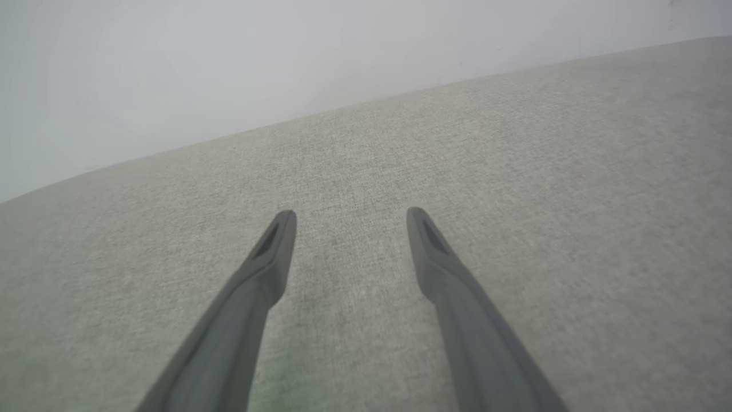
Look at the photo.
For this image, is the pale wall located at <229, 68> less than 50 cm away from the camera?

Yes

What's the distance between point <560, 356> and the pale wall located at <229, 68> (cm)? Number only.

38.3

Can you tell how far point <517, 158> is from the camera (cm)? Number only.

16.5

Find out if point <271, 67> is farther than 17 cm from the camera

Yes

I need to know: is point <225, 185> over 27 cm from the camera?

No

From the camera, how far is point <366, 60> (cm)? Number only.

34.1

closer to camera: point <560, 356> or point <242, 260>?

point <560, 356>

